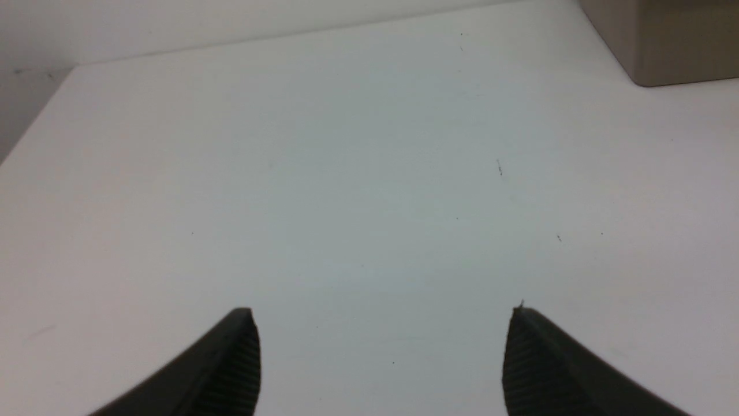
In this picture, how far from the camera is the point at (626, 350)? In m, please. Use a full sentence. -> Along the camera's viewing axis, the point at (626, 350) is 0.247m out.
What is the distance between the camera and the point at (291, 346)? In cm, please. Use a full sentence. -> From the lens, the point at (291, 346) is about 26.7cm away.
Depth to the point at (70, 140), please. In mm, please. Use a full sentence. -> From the lens, the point at (70, 140) is about 431mm away.
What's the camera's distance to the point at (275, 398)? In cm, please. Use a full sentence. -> The point at (275, 398) appears at a camera distance of 24.7cm.
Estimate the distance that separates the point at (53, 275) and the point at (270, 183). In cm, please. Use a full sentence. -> Taking depth into account, the point at (53, 275) and the point at (270, 183) are 14.4cm apart.
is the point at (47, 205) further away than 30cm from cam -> yes
